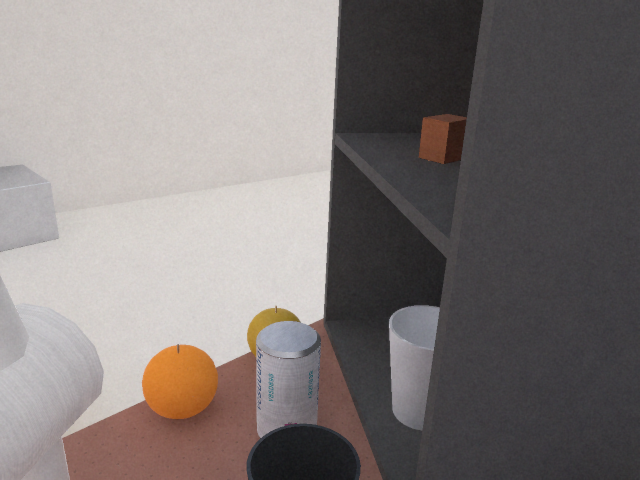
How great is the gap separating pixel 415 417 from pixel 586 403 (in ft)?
0.64

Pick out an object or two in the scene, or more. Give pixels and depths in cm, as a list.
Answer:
- block (442, 138): 55.0 cm

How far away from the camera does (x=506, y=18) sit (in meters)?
0.30

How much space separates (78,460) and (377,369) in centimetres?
35.1

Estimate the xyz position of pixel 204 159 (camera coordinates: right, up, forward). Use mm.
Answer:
(-873, 609, 4090)

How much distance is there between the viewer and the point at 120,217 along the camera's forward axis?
11.666 feet

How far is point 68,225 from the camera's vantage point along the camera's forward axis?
11.127ft

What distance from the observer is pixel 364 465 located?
0.56 meters

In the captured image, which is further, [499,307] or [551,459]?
[551,459]

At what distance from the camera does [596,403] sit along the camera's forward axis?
17.09 inches

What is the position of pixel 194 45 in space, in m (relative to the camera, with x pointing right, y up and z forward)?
(-0.872, 1.351, 3.757)

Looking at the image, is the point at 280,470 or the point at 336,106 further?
the point at 336,106

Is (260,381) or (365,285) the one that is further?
(365,285)

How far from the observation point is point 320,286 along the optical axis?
2.76m

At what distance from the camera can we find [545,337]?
1.301ft

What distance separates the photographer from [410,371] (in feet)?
1.82

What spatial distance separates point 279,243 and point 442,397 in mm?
2881

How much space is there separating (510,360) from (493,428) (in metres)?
0.06
